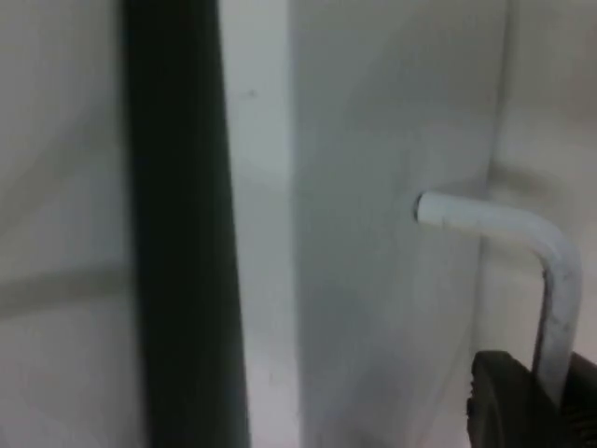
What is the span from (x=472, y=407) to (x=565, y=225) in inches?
1.91

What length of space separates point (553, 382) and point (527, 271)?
0.133ft

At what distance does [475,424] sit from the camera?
0.119m

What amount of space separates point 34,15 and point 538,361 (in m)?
0.167

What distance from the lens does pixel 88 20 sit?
0.170m

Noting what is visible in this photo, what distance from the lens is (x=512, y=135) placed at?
138 mm

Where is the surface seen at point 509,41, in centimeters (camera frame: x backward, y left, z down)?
(-13.2, -4.8, -4.4)

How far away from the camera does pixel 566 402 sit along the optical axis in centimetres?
10.7

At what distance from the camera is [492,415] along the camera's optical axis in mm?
101

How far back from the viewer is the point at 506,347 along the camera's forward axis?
155 millimetres

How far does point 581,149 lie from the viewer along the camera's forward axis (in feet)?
0.423

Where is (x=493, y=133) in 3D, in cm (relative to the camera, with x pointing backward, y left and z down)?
(-14.1, -4.7, -2.5)

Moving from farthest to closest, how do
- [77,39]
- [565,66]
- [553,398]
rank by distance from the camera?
[77,39] → [565,66] → [553,398]

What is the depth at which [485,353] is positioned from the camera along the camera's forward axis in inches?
4.58

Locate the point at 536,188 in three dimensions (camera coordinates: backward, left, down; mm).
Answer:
(-138, -56, -11)

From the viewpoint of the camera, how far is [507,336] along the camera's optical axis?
0.505ft

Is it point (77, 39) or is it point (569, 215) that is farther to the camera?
point (77, 39)

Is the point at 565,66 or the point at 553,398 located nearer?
the point at 553,398

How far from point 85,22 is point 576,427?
6.43 inches

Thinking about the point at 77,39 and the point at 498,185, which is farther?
the point at 77,39

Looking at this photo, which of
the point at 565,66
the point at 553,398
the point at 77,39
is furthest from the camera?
the point at 77,39
